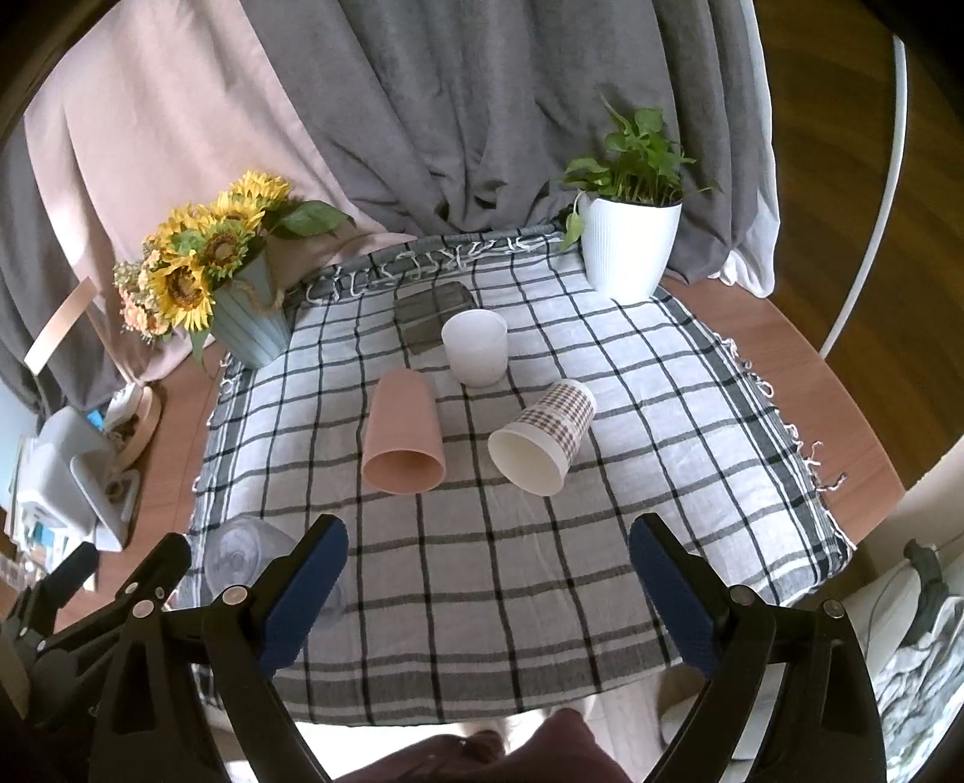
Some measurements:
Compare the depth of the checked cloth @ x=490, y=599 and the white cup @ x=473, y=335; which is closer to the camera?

the checked cloth

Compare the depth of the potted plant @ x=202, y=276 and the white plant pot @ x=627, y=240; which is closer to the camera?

the potted plant

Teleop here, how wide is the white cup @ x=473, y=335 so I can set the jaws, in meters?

0.063m

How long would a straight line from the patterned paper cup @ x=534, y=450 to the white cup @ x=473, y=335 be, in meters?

0.148m

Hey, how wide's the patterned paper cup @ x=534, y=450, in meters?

0.058m

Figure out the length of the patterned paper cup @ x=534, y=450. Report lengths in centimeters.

10.4cm

